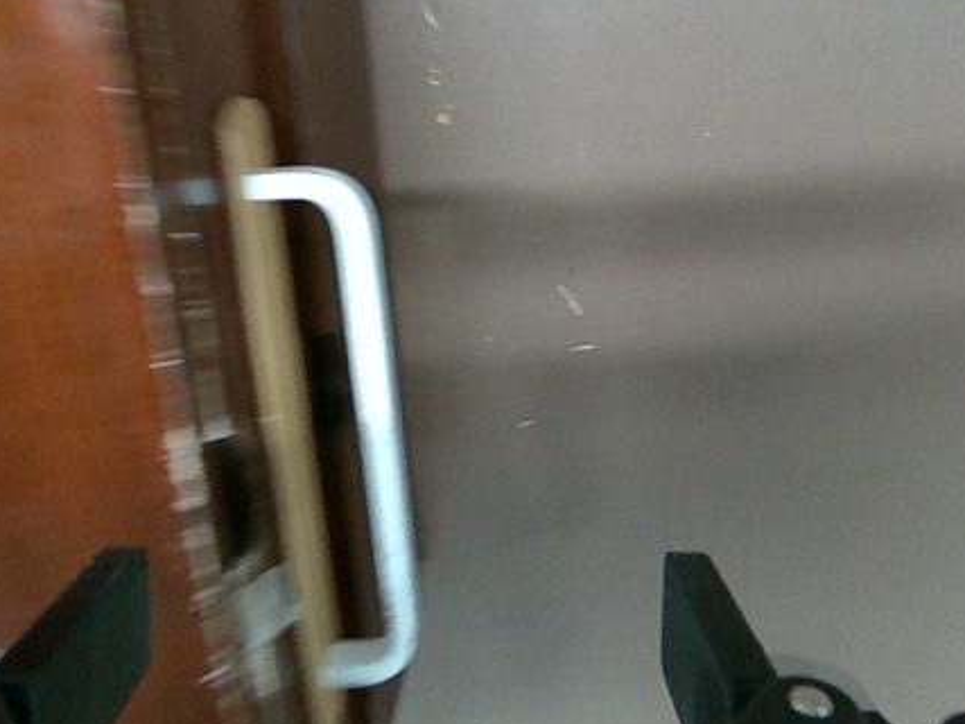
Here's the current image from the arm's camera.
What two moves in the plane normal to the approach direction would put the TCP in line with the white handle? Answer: The move is 2.2 centimetres left and 7.3 centimetres down.
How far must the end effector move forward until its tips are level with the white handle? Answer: Close to 9.3 centimetres.
